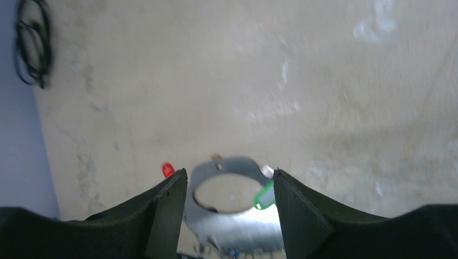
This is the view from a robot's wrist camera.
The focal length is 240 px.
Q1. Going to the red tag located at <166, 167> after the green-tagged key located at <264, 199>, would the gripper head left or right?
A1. Left

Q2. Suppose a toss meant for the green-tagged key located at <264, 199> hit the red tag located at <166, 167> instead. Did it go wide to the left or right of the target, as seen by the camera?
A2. Left

